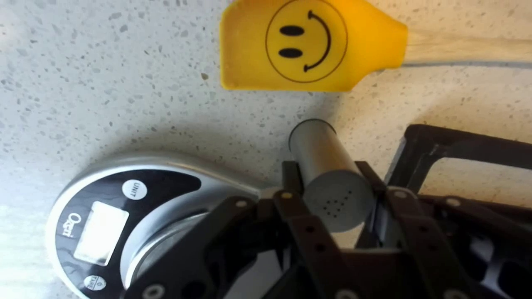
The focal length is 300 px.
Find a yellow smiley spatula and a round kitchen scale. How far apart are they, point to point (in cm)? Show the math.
Yellow smiley spatula: at (304, 45), depth ≈ 18.4 cm
Round kitchen scale: at (131, 204), depth ≈ 20.4 cm
Offset across the image ≈ 15.0 cm
Depth offset = 20.4 − 18.4 = 2.0 cm
Straight-line distance = √(offset across the image² + depth offset²) = √(15.0² + 2.0²) = 15.1 cm
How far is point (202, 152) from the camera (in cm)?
21.9
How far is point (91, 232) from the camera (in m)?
0.212
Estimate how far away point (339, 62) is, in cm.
18.9
